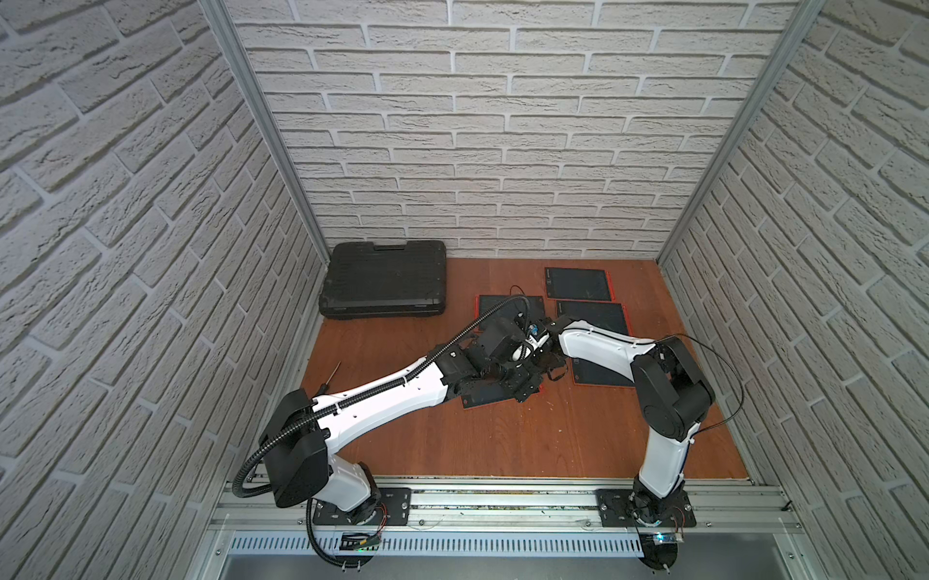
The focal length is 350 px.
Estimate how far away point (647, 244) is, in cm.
122.6
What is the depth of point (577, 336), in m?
0.65
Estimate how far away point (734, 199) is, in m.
0.93
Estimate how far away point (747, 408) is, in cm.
87.8
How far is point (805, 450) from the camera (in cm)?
72.2
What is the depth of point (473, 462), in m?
0.82
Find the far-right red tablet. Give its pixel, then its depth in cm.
(579, 283), 116.1 cm
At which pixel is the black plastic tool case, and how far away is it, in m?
(362, 279), 1.069 m
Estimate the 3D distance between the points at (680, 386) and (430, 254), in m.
0.82
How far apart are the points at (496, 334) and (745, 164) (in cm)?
82.4
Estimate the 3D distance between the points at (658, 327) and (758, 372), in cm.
26.9
